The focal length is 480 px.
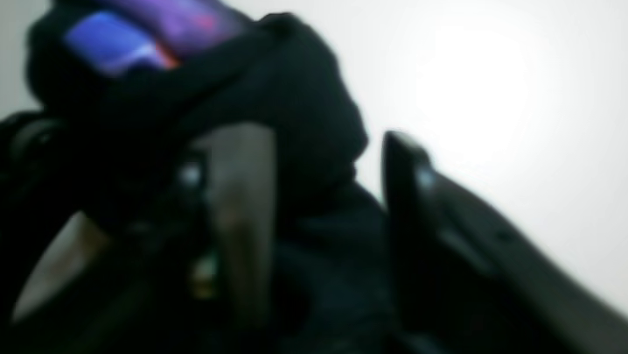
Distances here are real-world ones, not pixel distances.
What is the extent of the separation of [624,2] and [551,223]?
109mm

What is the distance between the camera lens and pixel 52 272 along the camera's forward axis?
249 millimetres

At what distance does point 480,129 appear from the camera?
0.22 m

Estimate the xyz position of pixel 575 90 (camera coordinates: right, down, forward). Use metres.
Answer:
(0.116, -0.038, 0.211)

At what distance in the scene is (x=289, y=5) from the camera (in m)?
0.26

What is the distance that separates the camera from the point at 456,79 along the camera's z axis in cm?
22.6

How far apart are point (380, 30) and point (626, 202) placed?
136mm

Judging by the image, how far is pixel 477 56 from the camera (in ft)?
0.75

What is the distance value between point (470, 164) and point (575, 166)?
1.71 inches

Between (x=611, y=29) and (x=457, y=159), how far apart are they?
0.09 metres

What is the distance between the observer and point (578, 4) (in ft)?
0.73

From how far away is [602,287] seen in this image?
187 millimetres

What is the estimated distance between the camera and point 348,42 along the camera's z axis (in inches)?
9.70

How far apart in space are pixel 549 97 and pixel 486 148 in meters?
0.04

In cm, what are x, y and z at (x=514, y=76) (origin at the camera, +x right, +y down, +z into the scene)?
(9.2, -4.6, 22.0)

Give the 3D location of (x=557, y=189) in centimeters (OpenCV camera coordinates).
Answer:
(10.4, 0.6, 20.2)

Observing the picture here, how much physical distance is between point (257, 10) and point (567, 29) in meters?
0.16

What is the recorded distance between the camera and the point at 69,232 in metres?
0.25
